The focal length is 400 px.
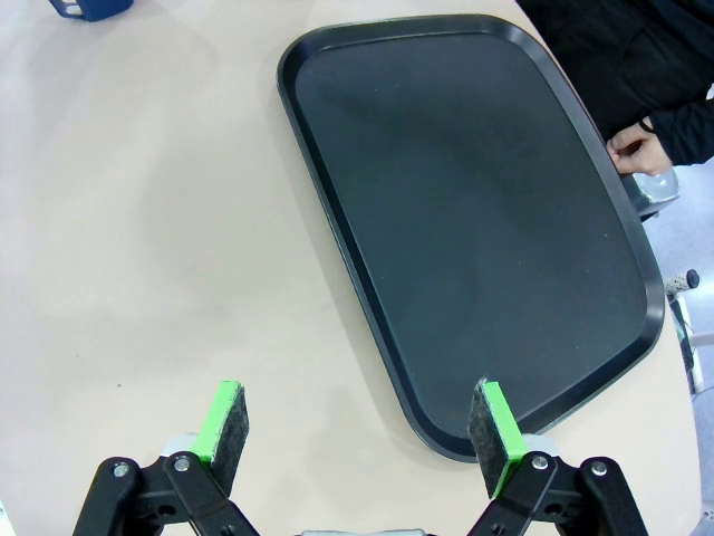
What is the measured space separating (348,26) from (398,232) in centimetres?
18.3

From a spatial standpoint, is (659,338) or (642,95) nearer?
(659,338)

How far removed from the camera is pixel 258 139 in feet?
0.879

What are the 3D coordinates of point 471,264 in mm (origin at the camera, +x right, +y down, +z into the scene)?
(78, -9, 271)

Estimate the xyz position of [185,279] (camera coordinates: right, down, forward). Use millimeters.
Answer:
(-110, 2, 240)

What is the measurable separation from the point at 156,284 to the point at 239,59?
187 millimetres

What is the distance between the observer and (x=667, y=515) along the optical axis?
260mm

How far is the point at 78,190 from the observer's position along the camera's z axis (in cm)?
23.8

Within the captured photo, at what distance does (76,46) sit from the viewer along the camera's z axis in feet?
0.854

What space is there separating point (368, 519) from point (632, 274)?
292 millimetres

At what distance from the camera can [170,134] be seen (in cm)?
25.8

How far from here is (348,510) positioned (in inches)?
8.91

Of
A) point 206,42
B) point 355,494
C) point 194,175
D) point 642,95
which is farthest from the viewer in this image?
point 642,95

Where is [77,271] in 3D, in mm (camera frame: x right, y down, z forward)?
(-192, -3, 228)

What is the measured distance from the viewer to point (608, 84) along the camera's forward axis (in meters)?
0.402

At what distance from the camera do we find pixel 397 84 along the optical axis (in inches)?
11.58

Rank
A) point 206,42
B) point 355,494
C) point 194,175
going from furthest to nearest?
point 206,42 → point 194,175 → point 355,494

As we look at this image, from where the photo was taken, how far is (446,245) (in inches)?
10.68

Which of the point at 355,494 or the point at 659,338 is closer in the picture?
the point at 355,494

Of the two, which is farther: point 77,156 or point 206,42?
point 206,42

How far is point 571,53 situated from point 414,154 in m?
0.334

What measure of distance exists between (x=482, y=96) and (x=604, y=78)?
249 mm

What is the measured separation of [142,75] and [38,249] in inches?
6.28
